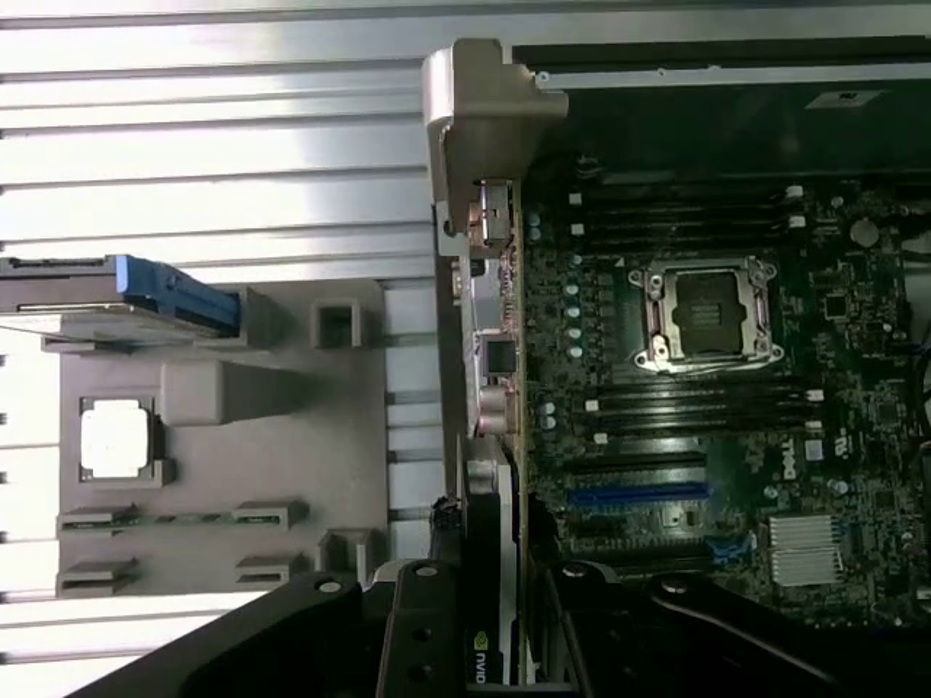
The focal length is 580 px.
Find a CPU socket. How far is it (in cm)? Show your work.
Position in the image: (706, 306)
Endpoints: (645, 319), (768, 310)
Apparent size = sqrt((768 - 645)^2 + (319 - 310)^2) = 123 px
Real size ≈ 8.5 cm
Distance = focal length * real size / apparent size = 580 * 8.5 / 123 = 40.1 cm
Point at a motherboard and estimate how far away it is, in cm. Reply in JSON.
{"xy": [719, 349], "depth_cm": 38.2}
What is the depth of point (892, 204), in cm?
39.4
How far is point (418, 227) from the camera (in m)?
0.405
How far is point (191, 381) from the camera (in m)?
0.250
